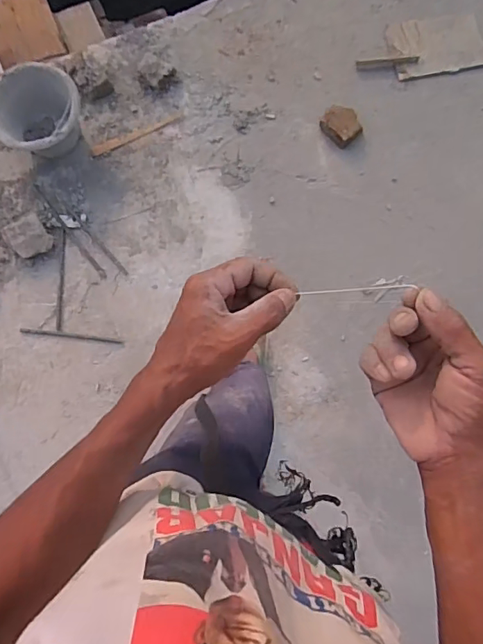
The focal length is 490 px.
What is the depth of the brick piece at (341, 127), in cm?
148.9
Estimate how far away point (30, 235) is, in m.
1.377
